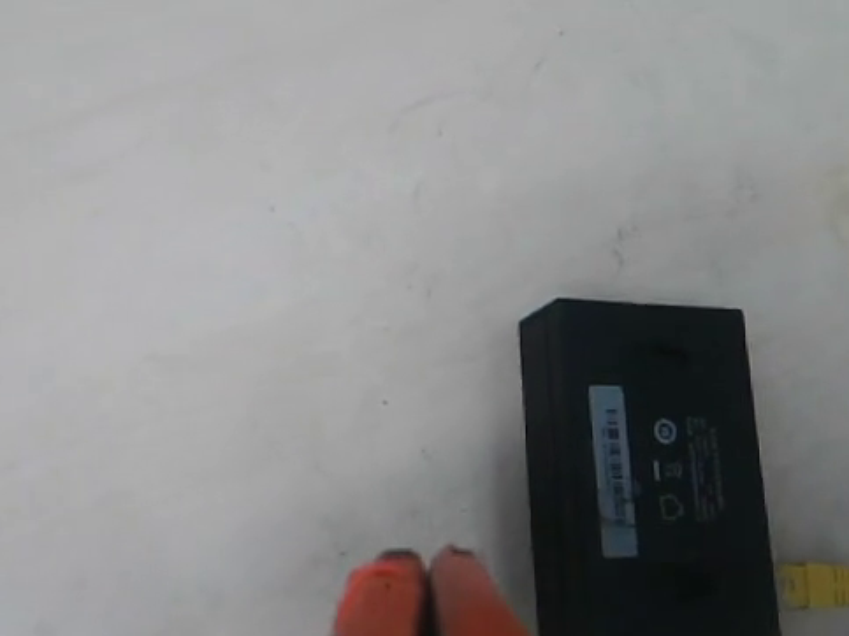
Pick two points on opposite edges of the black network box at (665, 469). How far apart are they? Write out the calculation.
True span: about 5.6 cm
Endpoints: (529, 480), (759, 463)
Span in pixels = sqrt((759 - 529)^2 + (480 - 463)^2) = 231 px
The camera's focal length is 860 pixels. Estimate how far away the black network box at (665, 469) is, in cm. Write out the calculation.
Depth = focal length * true span / span in pixels = 860 * 5.6 / 231 = 20.8 cm
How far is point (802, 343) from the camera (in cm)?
25.8
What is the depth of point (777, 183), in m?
0.268
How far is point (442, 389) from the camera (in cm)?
21.7
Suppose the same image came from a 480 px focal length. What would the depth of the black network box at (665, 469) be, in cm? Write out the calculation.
Depth = focal length * true span / span in pixels = 480 * 5.6 / 231 = 11.6 cm
